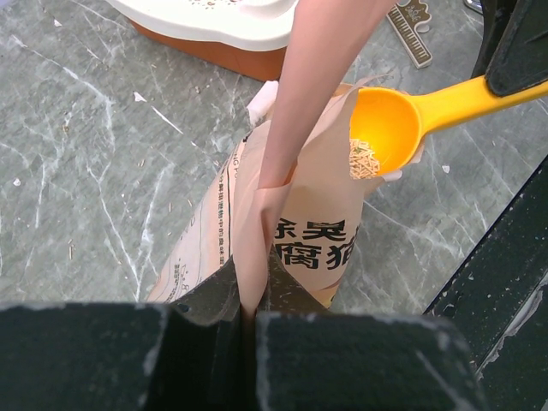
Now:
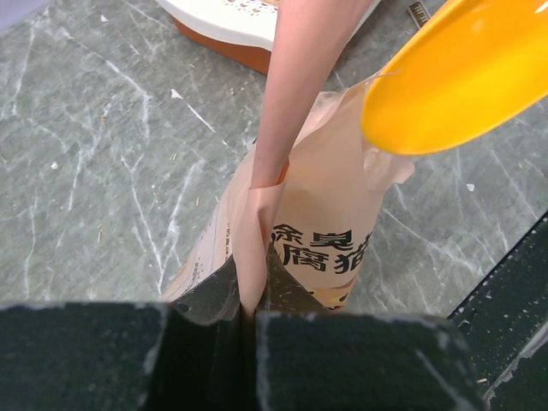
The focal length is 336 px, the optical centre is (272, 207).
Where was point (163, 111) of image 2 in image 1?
[128, 116]
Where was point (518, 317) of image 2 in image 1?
[501, 295]
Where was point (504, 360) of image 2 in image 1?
[490, 341]
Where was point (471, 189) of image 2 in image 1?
[446, 171]
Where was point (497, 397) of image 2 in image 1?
[484, 378]
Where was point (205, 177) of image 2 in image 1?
[176, 181]
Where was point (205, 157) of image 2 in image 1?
[174, 161]
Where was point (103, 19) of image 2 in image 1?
[56, 23]
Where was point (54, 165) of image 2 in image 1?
[16, 182]
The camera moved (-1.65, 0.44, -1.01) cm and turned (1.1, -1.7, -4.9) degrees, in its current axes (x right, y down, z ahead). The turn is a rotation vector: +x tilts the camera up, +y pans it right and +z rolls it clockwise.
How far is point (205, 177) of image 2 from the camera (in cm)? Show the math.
Match in image 1: (176, 181)
Lens distortion: small
Corrected for the turn = (176, 181) rotated by (-1.1, 1.7, 4.9) degrees = (189, 180)
Disparity in x = 189 - 205 = -16 px
Pixels from centre = 189 - 272 = -83 px
Depth = (focal length · move right - pixels from centre · move ahead) / disparity = (336 · (-1.65) - (-83) · (-1.01)) / (-16) = (-554.4 - 83.83) / (-16) = -638.23 / (-16) = 39.9 cm
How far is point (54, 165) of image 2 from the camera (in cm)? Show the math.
Match in image 1: (16, 182)
Lens distortion: small
Corrected for the turn = (16, 182) rotated by (-1.1, 1.7, 4.9) degrees = (35, 168)
Disparity in x = 35 - 54 = -19 px
Pixels from centre = 35 - 272 = -237 px
Depth = (focal length · move right - pixels from centre · move ahead) / disparity = (336 · (-1.65) - (-237) · (-1.01)) / (-19) = (-554.4 - 239.37) / (-19) = -793.77 / (-19) = 41.8 cm
